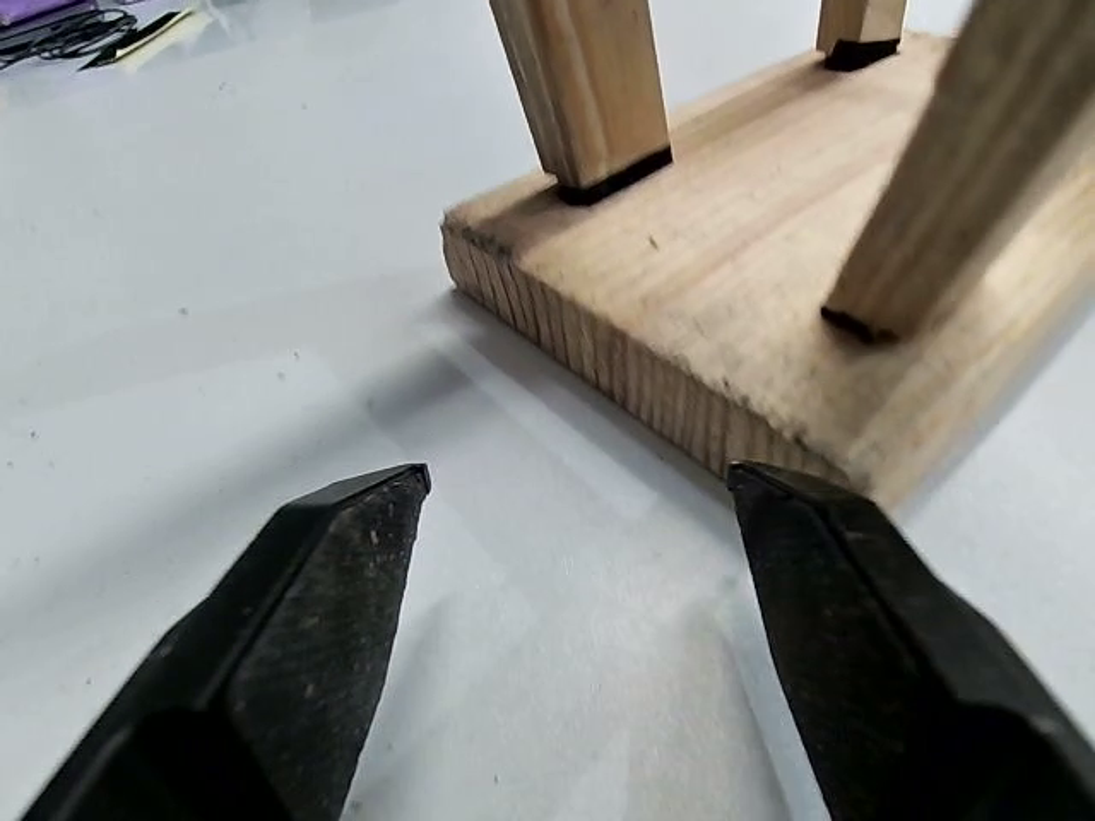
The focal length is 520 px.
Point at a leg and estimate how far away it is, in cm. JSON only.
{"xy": [584, 60], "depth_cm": 13.8}
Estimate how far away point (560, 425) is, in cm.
13.3
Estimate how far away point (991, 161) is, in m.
0.09
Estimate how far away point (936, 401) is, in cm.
10.2
